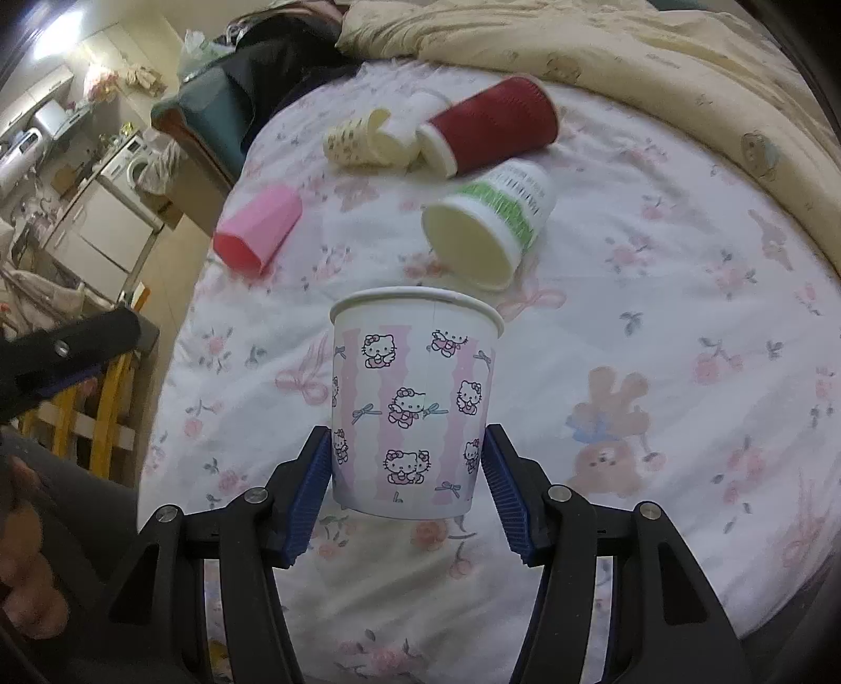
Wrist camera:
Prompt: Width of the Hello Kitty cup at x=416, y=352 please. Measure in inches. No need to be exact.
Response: The real-world width of the Hello Kitty cup at x=416, y=352 is close to 2 in.

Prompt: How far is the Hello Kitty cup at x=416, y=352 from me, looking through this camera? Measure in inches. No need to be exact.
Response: Measured from the camera, the Hello Kitty cup at x=416, y=352 is 4 in away.

